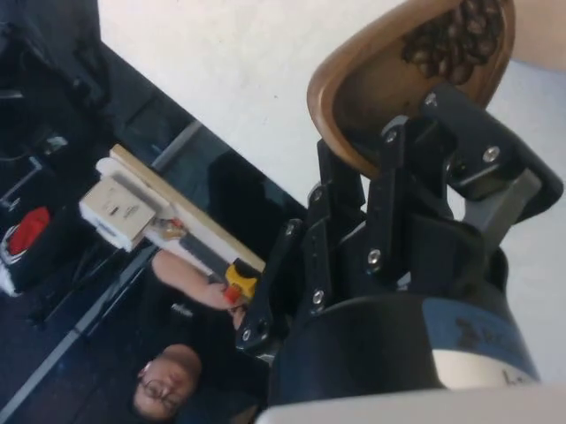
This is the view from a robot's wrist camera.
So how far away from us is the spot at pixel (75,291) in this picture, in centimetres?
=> 419.1
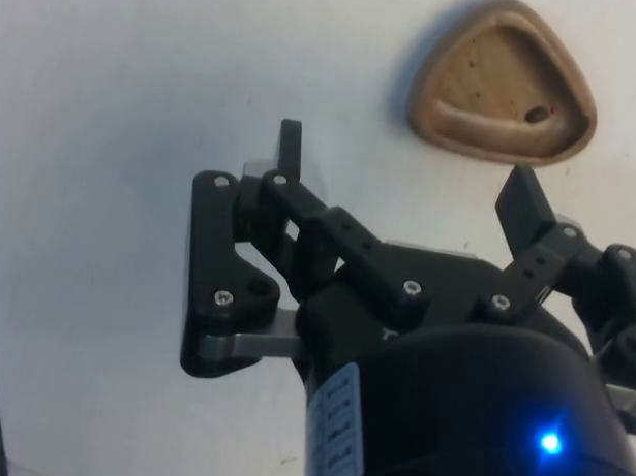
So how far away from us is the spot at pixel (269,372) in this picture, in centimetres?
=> 45.8
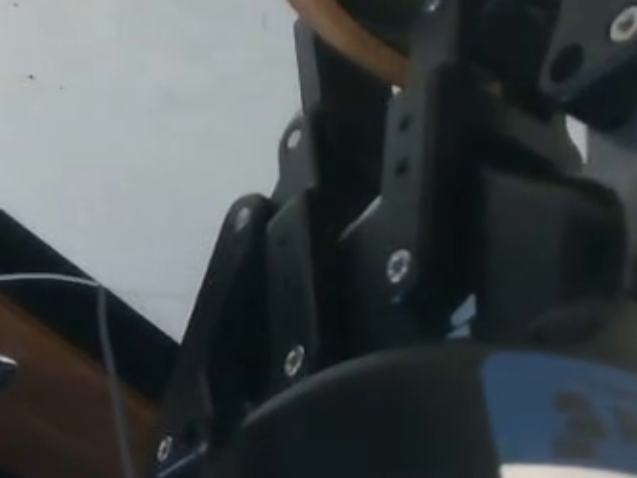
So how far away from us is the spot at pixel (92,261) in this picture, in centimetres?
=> 84.1
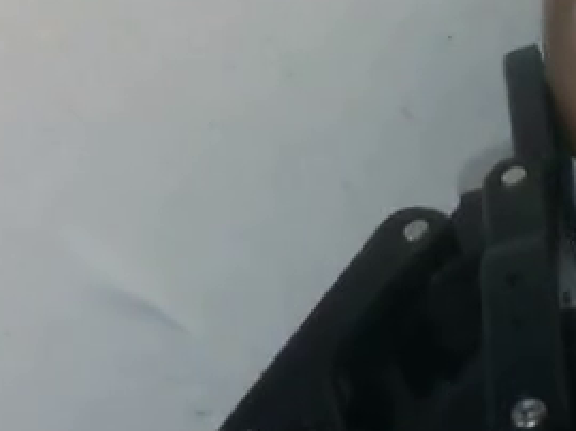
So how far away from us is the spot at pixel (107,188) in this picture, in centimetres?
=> 47.4
